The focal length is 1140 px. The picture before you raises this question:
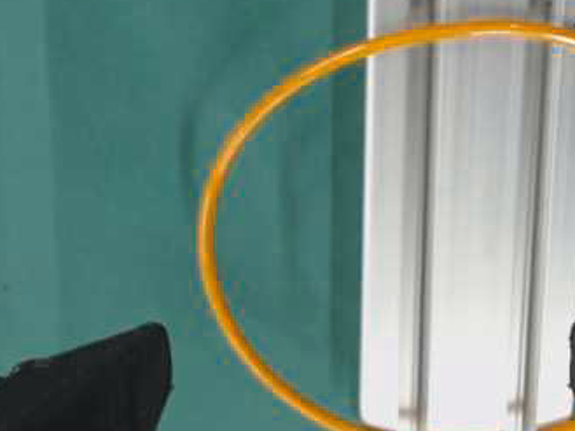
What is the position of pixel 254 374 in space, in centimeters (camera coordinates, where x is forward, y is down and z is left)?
(37.1, 5.2, 1.1)

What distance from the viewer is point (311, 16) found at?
1.062 ft

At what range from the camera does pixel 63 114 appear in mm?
334

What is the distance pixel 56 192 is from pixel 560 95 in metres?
0.148

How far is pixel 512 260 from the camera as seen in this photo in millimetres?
318

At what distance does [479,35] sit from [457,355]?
94mm

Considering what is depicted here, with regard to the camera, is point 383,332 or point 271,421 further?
point 271,421

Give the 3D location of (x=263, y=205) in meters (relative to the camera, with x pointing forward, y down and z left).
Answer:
(0.340, -0.003, 0.007)

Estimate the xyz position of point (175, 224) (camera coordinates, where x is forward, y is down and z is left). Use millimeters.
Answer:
(343, 3, 33)

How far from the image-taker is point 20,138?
33.7 centimetres

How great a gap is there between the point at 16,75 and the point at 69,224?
0.045 m

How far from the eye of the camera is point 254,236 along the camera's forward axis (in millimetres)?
343

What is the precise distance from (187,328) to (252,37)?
95mm

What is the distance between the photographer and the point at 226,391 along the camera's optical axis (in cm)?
37.2

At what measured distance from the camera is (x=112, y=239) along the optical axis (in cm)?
34.4

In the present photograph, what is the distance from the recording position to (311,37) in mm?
325

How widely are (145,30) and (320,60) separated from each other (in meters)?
0.051

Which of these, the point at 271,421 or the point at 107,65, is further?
the point at 271,421

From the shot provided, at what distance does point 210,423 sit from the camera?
0.377 m

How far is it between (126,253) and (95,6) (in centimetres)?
7.3
